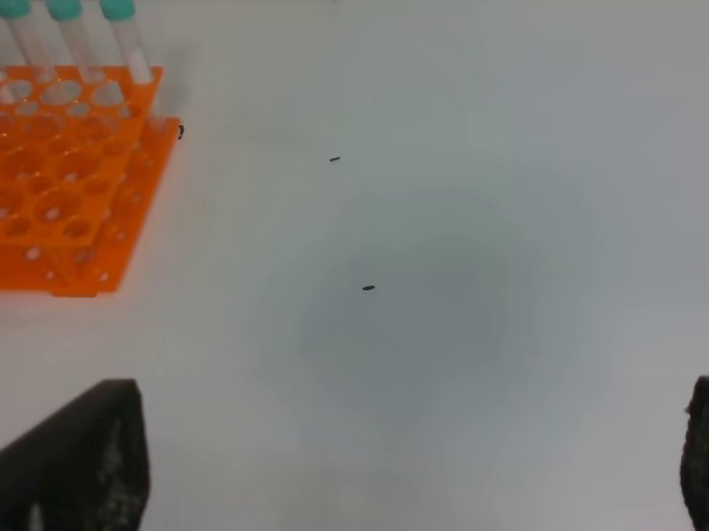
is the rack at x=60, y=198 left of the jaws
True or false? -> true
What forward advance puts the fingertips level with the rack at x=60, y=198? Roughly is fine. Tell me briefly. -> Still 35 centimeters.
